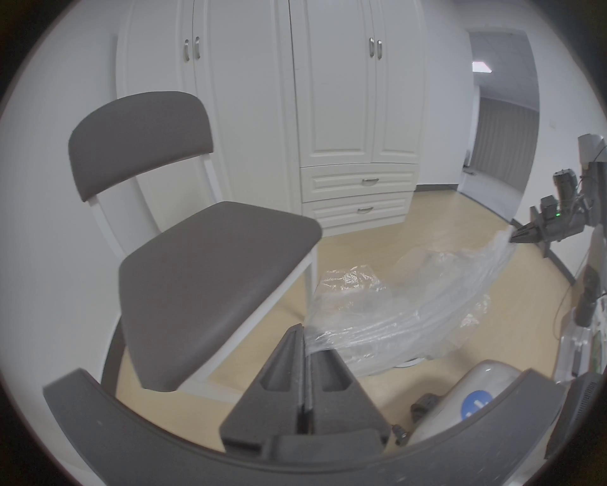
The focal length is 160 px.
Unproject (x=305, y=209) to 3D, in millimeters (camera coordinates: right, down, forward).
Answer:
(16, -187, 878)

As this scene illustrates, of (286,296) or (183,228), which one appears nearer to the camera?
(183,228)

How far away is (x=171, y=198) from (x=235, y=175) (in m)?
0.345

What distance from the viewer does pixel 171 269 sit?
234mm

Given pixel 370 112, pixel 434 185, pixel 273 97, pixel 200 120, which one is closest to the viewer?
pixel 200 120

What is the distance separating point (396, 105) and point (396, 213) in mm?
685

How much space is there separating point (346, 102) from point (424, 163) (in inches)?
57.52

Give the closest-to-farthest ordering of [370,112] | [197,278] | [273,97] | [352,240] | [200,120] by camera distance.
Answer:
[197,278]
[200,120]
[273,97]
[370,112]
[352,240]

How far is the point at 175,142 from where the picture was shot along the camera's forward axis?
312 millimetres

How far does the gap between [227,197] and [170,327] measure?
70.1cm

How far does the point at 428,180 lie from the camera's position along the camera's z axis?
159.6 cm

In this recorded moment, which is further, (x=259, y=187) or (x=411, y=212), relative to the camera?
(x=411, y=212)

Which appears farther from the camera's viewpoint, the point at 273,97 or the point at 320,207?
the point at 320,207

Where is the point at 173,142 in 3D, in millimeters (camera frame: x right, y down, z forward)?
(-331, -258, 306)

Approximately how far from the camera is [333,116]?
0.620 m

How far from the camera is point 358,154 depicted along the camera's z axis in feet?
2.478

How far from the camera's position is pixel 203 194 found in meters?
0.688

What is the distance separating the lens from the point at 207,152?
41.6 centimetres

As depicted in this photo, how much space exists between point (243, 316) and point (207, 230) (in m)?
0.236

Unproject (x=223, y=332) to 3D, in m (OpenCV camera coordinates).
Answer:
(-0.091, 0.101, 0.161)

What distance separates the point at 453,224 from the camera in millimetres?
1083

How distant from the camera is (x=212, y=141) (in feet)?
1.314

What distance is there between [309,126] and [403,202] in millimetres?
788
